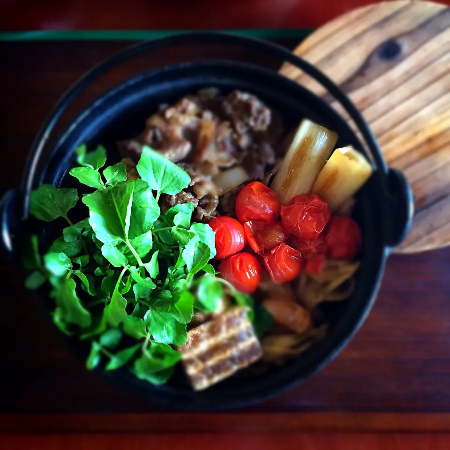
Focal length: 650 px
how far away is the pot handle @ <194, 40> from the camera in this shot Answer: Approximately 0.451 m.
